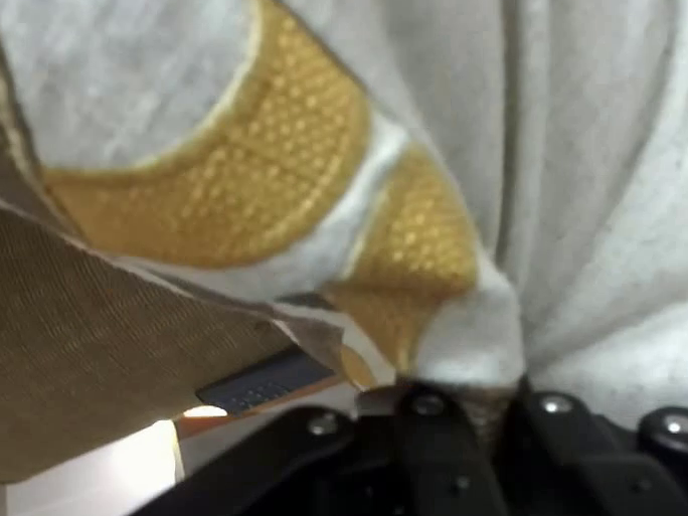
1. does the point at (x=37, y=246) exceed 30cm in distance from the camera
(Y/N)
Y.
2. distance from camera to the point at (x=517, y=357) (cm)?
13.3cm.
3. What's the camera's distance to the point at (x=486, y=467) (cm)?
10.2cm.
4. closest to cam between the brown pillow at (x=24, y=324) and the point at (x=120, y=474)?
The brown pillow at (x=24, y=324).
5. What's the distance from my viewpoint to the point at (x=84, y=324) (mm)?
536mm.
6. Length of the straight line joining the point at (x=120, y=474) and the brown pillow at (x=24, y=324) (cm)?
235.4cm.
